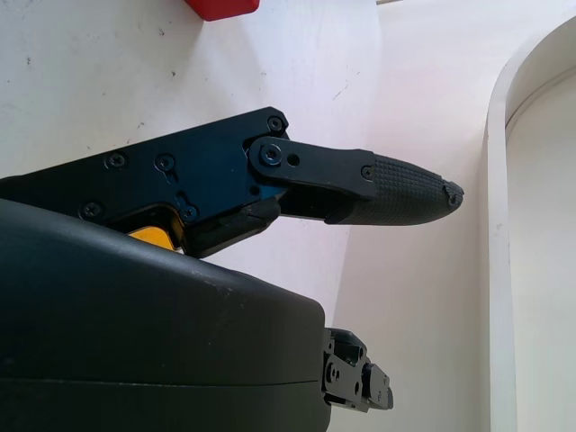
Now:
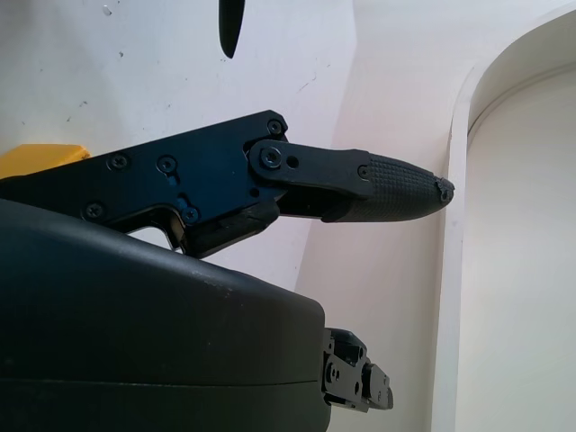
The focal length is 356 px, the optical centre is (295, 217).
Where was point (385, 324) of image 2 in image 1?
[430, 332]
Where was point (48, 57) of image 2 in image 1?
[111, 81]
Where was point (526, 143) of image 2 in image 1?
[568, 138]
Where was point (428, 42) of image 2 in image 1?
[456, 41]
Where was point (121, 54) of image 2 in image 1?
[174, 73]
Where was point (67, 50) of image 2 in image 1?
[127, 73]
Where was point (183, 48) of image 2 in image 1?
[227, 63]
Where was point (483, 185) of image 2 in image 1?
[525, 184]
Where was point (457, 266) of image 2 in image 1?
[508, 270]
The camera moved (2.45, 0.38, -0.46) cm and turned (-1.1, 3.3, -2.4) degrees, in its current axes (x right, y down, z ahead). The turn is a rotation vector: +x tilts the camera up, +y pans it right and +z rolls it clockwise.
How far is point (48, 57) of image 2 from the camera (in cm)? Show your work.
Same point in image 1: (111, 81)
Lens distortion: small
Corrected for the turn = (111, 81) rotated by (1.1, -3.3, 2.4) degrees = (89, 60)
Shift in x = 89 − 48 = 41 px
Pixels from centre = 89 − 295 = -206 px
Depth = (focal length × move right − pixels from centre × move ahead) ÷ shift = (356 × 2.45 − (-206) × (-0.46)) ÷ 41 = (872.2 − 94.76) ÷ 41 = 777.44 ÷ 41 = 19.0 cm
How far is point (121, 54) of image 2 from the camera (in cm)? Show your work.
Same point in image 1: (174, 73)
Lens distortion: small
Corrected for the turn = (174, 73) rotated by (1.1, -3.3, 2.4) degrees = (156, 56)
Shift in x = 156 − 121 = 35 px
Pixels from centre = 156 − 295 = -139 px
Depth = (focal length × move right − pixels from centre × move ahead) ÷ shift = (356 × 2.45 − (-139) × (-0.46)) ÷ 35 = (872.2 − 63.94) ÷ 35 = 808.26 ÷ 35 = 23.1 cm
